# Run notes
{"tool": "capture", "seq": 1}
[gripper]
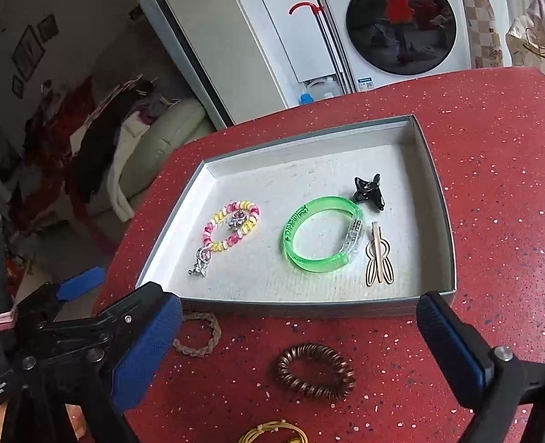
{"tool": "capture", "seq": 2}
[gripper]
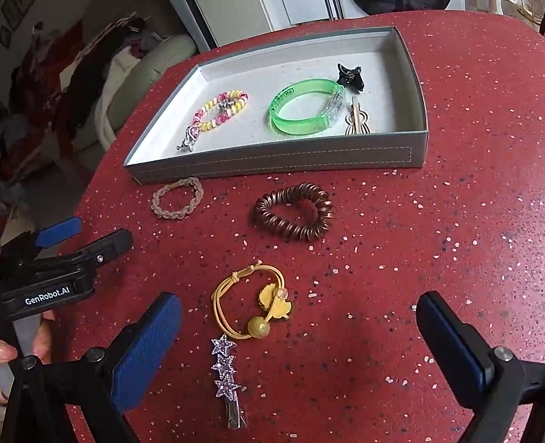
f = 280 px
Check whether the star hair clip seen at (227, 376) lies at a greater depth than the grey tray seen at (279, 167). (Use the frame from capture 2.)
No

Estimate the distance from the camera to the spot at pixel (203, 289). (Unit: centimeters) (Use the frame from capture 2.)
Approximately 19.6cm

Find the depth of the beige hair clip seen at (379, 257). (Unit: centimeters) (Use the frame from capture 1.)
Approximately 21.1cm

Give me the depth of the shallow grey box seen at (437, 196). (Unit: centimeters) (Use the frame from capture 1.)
Approximately 19.3cm

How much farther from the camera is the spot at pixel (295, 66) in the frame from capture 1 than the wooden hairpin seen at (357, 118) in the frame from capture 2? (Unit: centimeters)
97.7cm

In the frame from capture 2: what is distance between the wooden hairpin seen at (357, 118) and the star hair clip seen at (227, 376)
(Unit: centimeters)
Approximately 22.4cm

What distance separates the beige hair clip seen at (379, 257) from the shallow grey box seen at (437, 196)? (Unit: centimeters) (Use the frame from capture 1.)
Approximately 6.8cm

